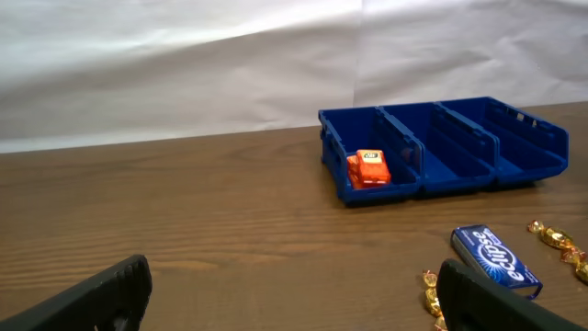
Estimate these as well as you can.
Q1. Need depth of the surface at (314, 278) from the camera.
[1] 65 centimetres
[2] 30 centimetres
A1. [2]

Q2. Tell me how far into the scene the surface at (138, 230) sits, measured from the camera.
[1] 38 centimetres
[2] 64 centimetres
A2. [1]

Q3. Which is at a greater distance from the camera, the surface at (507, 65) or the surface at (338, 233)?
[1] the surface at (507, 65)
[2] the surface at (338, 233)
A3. [1]

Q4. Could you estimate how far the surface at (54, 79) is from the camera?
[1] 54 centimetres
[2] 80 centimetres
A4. [1]

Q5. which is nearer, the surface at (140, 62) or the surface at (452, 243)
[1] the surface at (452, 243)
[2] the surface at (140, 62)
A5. [1]

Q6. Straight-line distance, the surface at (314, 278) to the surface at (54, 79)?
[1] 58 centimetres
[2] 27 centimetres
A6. [1]

